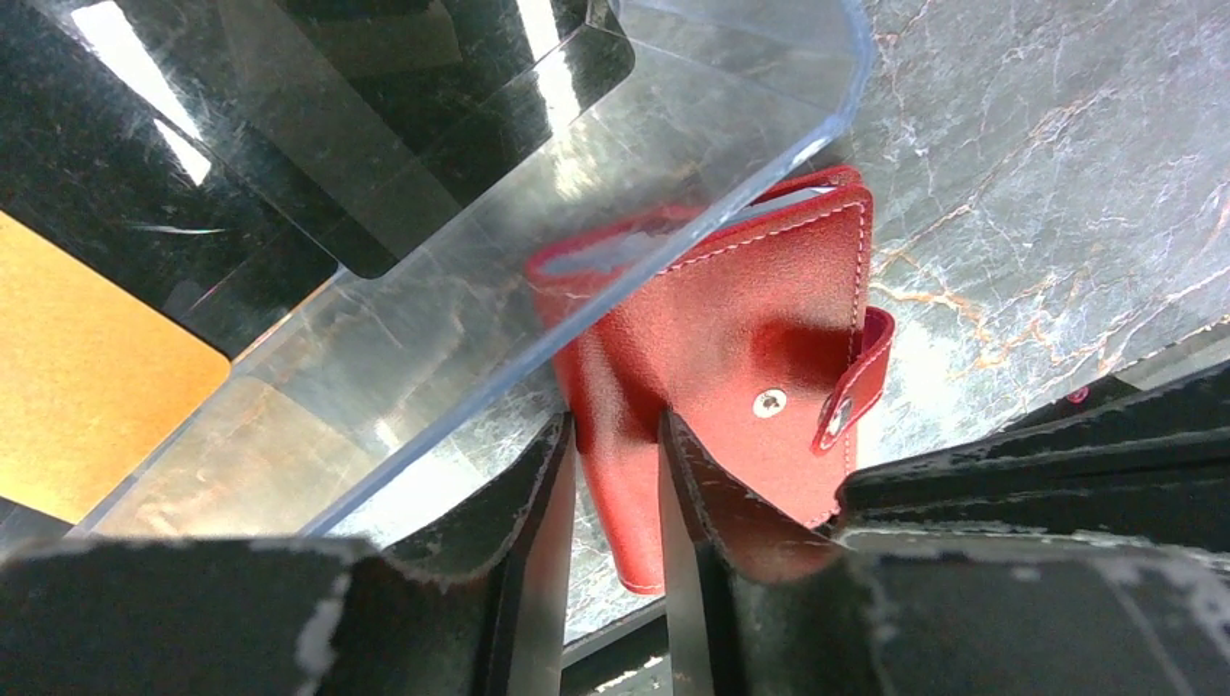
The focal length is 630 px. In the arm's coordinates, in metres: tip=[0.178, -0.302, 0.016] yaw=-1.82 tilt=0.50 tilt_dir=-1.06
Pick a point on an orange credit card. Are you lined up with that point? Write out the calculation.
Orange credit card: at (109, 373)
Spot straight below the gripper: (616, 428)
Error right in the image ≈ -0.087 m
Error up in the image ≈ 0.039 m
Image right, in the arm's axes = (cos(yaw), sin(yaw)) = (cos(-1.82), sin(-1.82)) = (-0.247, -0.969)
Image up, in the arm's axes = (-sin(yaw), cos(yaw)) = (0.969, -0.247)
Move = error right · image right + error up · image up = -0.087 · (-0.247, -0.969) + 0.039 · (0.969, -0.247) = (0.059, 0.075) m
Goal = tip + move = (0.178, -0.302) + (0.059, 0.075) = (0.237, -0.227) m
Distance to move = √(0.059² + 0.075²) = 0.095 m
Lined up (within 0.02 m)? 0.095 ≥ 0.02, so no
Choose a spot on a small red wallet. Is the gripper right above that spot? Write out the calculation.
Small red wallet: at (744, 341)
Spot straight below the gripper: (616, 428)
Error right in the image ≈ 0.029 m
Error up in the image ≈ 0.021 m
Image right, in the arm's axes = (cos(yaw), sin(yaw)) = (cos(-1.82), sin(-1.82)) = (-0.247, -0.969)
Image up, in the arm's axes = (-sin(yaw), cos(yaw)) = (0.969, -0.247)
Move = error right · image right + error up · image up = 0.029 · (-0.247, -0.969) + 0.021 · (0.969, -0.247) = (0.013, -0.033) m
Goal = tip + move = (0.178, -0.302) + (0.013, -0.033) = (0.191, -0.335) m
Distance to move = √(0.013² + (-0.033)²) = 0.035 m
Lined up (within 0.02 m)? 0.035 ≥ 0.02, so no
